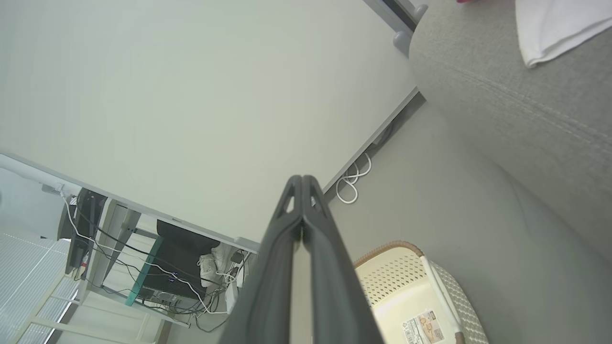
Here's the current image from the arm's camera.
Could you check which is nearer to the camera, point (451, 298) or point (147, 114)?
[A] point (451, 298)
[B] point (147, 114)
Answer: A
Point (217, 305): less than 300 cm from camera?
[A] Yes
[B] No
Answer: A
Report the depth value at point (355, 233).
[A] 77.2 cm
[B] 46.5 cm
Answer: A
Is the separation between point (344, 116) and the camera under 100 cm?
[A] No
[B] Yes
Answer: B
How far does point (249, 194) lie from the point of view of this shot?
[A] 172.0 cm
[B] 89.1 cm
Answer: B
